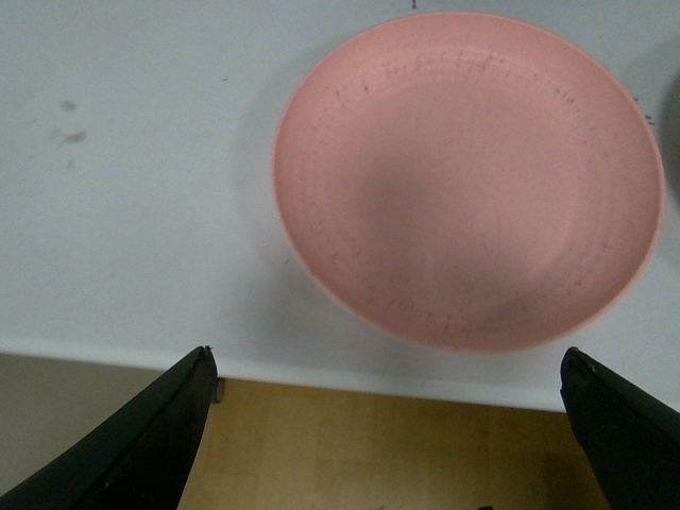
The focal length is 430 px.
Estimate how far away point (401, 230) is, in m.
0.260
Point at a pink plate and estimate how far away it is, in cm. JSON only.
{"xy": [468, 175], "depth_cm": 27.3}
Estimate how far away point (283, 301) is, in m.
0.254
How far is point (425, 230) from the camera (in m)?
0.260
